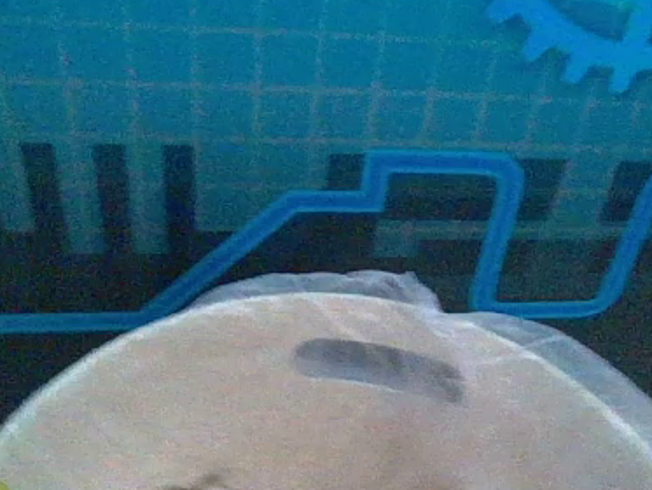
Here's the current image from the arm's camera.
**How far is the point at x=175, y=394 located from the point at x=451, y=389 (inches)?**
About 5.2 inches

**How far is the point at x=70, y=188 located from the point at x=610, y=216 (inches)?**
About 15.5 inches

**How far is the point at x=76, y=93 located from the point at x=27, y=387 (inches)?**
About 10.1 inches

